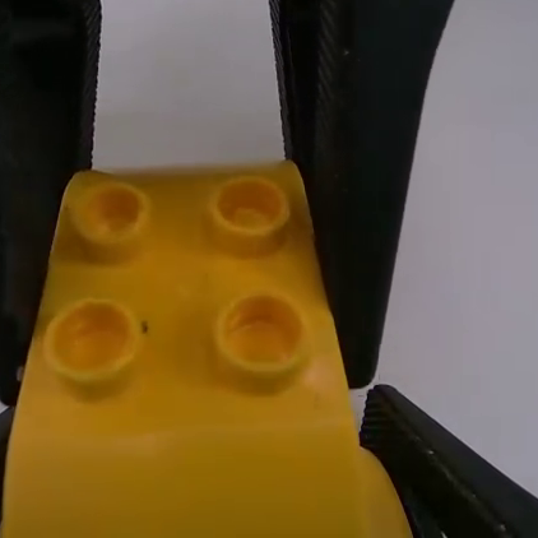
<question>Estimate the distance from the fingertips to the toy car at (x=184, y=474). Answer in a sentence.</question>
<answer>The separation between the fingertips and the toy car at (x=184, y=474) measures 5.0 cm.</answer>
